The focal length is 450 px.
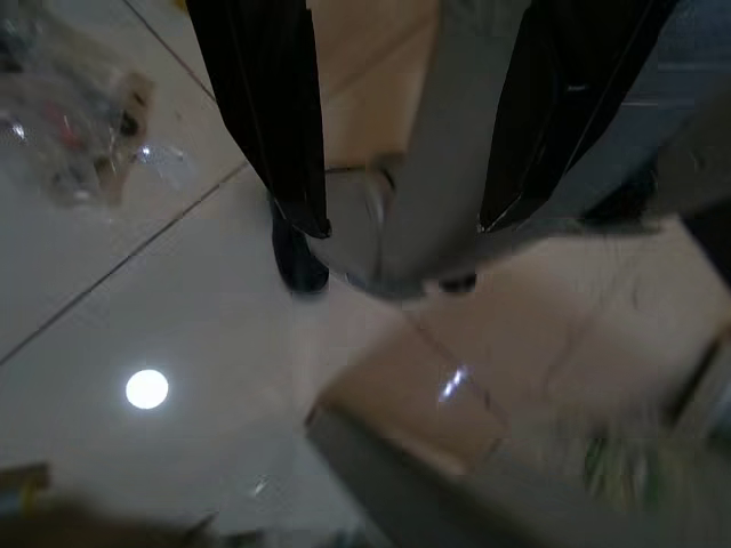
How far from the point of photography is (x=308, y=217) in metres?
0.097

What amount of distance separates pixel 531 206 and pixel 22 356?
598 millimetres

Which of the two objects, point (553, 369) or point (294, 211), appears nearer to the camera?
point (294, 211)

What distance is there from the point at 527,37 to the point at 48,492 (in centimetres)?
65.8

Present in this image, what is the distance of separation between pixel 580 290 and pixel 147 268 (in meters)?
0.704

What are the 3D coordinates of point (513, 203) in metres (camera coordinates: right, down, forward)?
(0.030, -0.017, 0.093)

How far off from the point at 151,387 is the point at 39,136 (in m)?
0.306

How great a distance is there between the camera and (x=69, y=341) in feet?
1.695

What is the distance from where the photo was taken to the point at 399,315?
65.5 cm

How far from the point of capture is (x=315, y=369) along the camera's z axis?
1.995 ft

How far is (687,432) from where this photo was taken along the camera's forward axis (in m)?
0.778

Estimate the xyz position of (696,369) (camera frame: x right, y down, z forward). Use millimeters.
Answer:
(647, 168, 879)

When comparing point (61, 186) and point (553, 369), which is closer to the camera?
point (61, 186)

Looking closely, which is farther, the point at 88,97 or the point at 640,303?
the point at 640,303

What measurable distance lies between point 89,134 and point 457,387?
0.591m

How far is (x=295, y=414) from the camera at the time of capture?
59.7 centimetres

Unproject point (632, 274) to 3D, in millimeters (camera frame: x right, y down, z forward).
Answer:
(506, -18, 855)

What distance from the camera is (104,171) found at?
0.515 m

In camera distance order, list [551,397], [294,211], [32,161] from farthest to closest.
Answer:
[551,397] > [32,161] > [294,211]

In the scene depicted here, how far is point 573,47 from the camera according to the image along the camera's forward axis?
70 mm

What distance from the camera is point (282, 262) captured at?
0.574 m

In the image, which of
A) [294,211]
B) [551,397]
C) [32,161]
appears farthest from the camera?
[551,397]

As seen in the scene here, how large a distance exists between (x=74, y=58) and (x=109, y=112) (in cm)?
6.1
